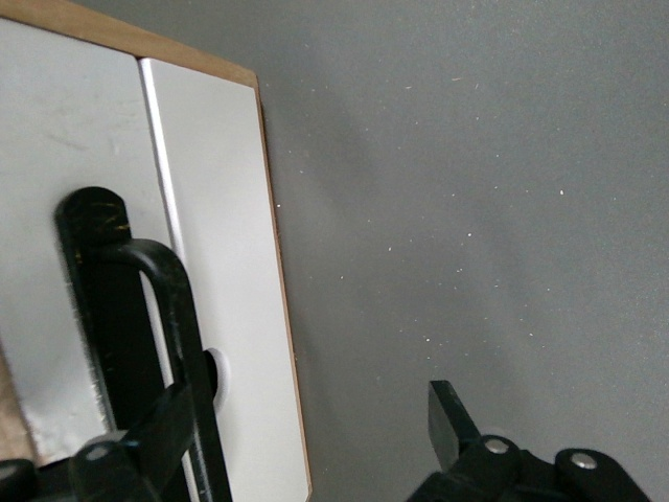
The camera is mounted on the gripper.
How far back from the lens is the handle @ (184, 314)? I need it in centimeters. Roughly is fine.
Roughly 15cm.

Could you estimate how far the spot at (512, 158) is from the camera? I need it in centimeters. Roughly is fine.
It's about 25cm away.

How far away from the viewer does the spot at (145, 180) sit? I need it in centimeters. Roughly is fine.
It's roughly 18cm from the lens.

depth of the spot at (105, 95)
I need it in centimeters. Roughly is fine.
The spot at (105, 95) sits about 16cm away.

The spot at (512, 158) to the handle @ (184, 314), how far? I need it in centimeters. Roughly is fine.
I get 21cm.

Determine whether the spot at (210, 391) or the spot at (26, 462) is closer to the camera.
The spot at (26, 462) is nearer.

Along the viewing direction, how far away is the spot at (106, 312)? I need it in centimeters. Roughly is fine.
That's 15cm.

